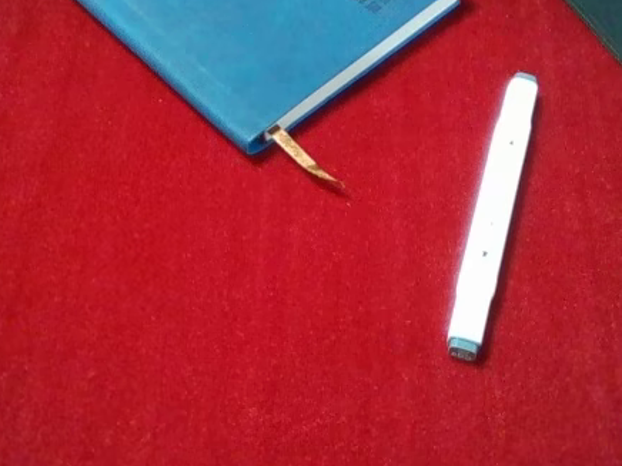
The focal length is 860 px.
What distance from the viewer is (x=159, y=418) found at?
34.5cm

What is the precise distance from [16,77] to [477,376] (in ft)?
0.868

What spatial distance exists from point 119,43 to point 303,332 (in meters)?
0.187

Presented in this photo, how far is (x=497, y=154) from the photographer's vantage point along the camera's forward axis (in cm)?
40.7

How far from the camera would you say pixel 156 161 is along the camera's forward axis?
0.406 m

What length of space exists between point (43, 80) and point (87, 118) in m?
0.035

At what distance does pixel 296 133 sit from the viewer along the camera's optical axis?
41.6cm

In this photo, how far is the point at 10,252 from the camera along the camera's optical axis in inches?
14.95

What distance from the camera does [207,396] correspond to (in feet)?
1.147

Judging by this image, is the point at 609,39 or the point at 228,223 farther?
the point at 609,39

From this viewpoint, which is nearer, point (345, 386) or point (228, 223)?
point (345, 386)

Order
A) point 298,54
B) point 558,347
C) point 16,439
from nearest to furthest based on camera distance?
point 16,439, point 558,347, point 298,54

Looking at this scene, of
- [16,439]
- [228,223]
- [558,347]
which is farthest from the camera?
[228,223]

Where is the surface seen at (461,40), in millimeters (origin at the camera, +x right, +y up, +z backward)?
(78, 100, -449)

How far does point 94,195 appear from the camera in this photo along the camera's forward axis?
0.395 metres

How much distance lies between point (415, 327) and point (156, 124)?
0.521 feet

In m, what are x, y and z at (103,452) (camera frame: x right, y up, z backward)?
(-0.080, -0.085, -0.337)

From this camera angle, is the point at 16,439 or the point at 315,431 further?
the point at 315,431

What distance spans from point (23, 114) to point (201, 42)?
0.309 feet

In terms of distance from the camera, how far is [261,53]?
0.423 meters

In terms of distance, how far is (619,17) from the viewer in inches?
17.94

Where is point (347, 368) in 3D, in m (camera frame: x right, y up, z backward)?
(0.015, -0.055, -0.357)
